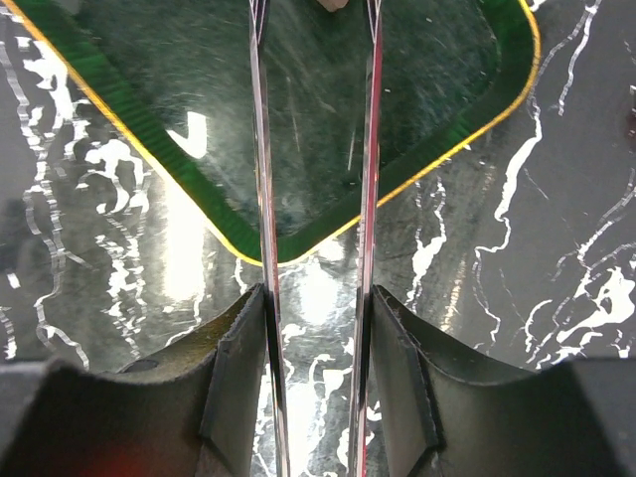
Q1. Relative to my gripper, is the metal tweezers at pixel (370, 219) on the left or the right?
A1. right

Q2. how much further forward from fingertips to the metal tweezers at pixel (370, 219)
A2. 2cm

